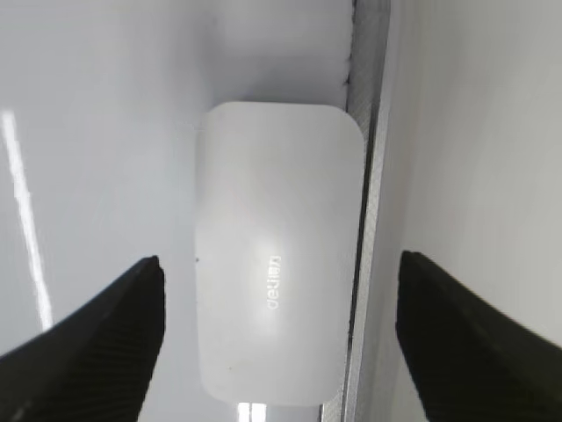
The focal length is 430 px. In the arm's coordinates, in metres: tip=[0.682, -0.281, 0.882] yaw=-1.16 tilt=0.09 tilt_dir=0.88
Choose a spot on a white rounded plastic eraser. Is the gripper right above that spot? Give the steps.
White rounded plastic eraser: at (279, 179)
Spot straight below the gripper: (281, 221)
Gap right in the picture ~ 0.000 m
Gap up in the picture ~ 0.017 m
Picture right, in the arm's axes = (cos(yaw), sin(yaw)) = (cos(-1.16), sin(-1.16)) = (0.399, -0.917)
Picture up, in the arm's axes = (-sin(yaw), cos(yaw)) = (0.917, 0.399)
Move = gap right * picture right + gap up * picture up = 0.000 * (0.399, -0.917) + 0.017 * (0.917, 0.399) = (0.016, 0.007) m
Goal = tip + move = (0.682, -0.281) + (0.016, 0.007) = (0.698, -0.274) m
Length of the move = sqrt(0.016**2 + 0.007**2) = 0.017 m
Lined up (within 0.02 m)? 0.017 < 0.02, so yes
